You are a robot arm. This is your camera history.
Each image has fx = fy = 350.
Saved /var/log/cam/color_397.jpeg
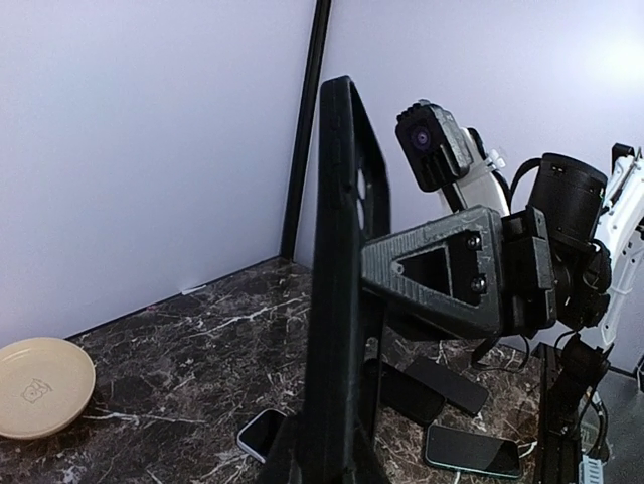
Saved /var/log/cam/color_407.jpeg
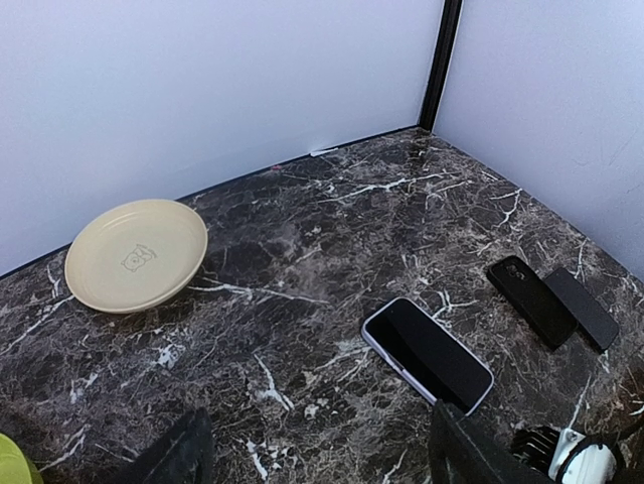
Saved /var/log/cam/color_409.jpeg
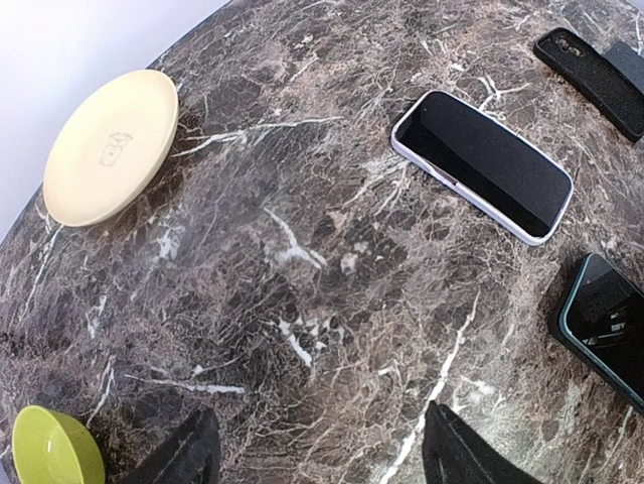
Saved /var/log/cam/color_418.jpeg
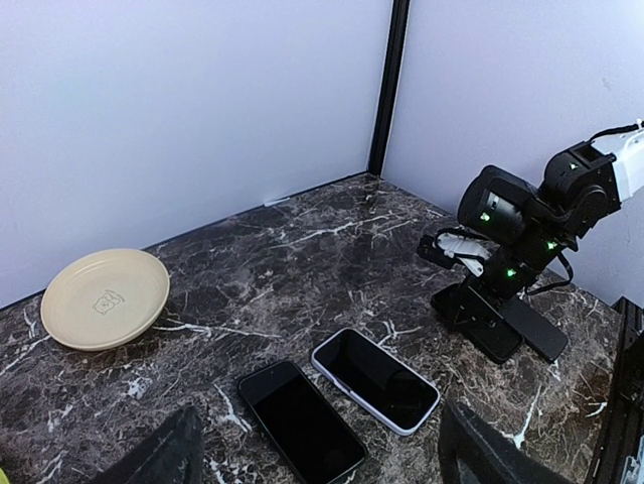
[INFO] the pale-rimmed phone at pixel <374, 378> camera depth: 0.373 m.
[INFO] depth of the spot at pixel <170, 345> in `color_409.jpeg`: 0.259 m.
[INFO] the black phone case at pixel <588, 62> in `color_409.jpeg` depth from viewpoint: 0.258 m.
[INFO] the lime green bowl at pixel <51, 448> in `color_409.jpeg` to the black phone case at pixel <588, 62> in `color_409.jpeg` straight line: 0.690 m.
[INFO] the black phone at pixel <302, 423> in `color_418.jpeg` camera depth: 0.323 m.
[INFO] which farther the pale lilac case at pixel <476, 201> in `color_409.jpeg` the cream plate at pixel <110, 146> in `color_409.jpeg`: The cream plate.
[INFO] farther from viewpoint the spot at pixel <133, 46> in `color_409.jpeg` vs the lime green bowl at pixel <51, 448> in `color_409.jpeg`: The spot at pixel <133, 46> in `color_409.jpeg`.
